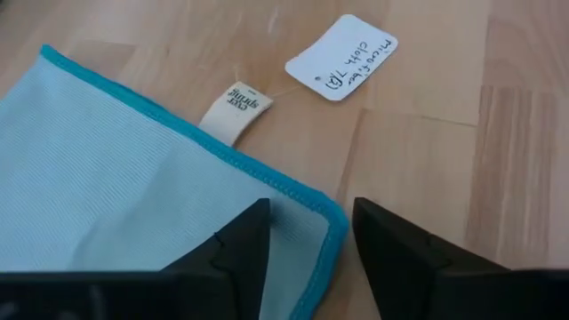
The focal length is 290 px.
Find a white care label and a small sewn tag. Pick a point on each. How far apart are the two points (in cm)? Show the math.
White care label: pixel (332, 67), depth ≈ 13.2 cm
Small sewn tag: pixel (242, 103), depth ≈ 13.3 cm
Gap across the image ≈ 4.5 cm
Depth gap = 13.3 - 13.2 = 0.1 cm
Straight-line distance = √(gap across the image² + depth gap²) = √(4.5² + 0.1²) = 4.5 cm
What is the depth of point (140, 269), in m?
0.112
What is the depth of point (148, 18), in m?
0.175
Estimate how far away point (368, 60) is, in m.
0.129
